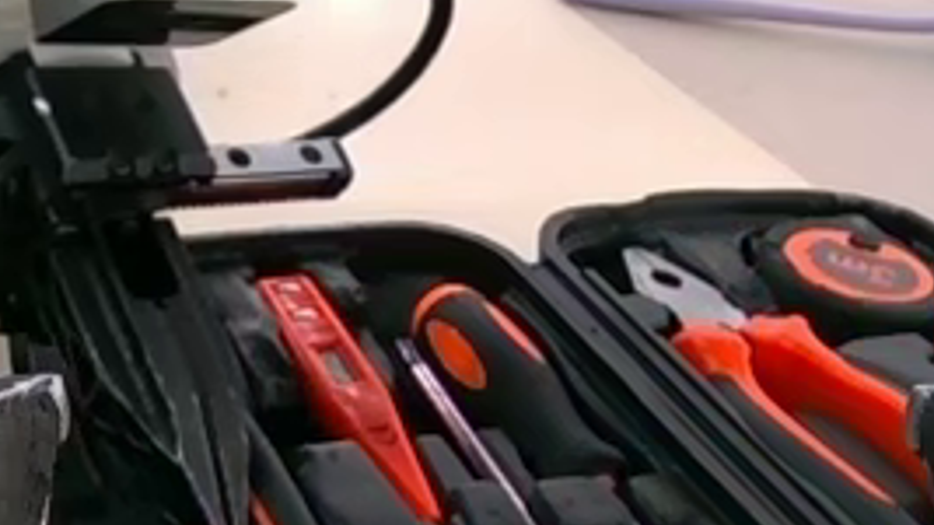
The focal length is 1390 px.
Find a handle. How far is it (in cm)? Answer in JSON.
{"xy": [473, 344], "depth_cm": 35.0}
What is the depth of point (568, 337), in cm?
35.7
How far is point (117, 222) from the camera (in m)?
0.301
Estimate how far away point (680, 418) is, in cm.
32.9
